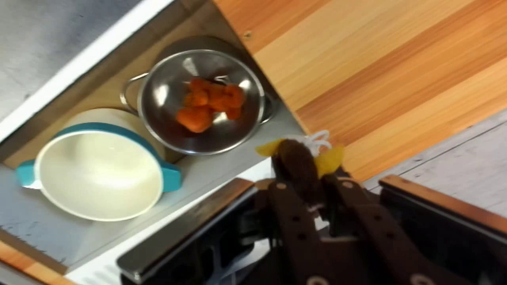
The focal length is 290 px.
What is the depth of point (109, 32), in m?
0.224
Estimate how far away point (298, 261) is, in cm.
7.7
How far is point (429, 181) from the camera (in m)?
0.258
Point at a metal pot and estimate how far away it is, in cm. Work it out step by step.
Pixel: (201, 56)
Edges: (161, 55), (238, 145)
Apparent size = sqrt((238 - 161)^2 + (145 - 55)^2) = 118 px
Physical size: about 11.9 cm
Distance from the camera = focal length * physical size / apparent size = 290 * 11.9 / 118 = 29.2 cm
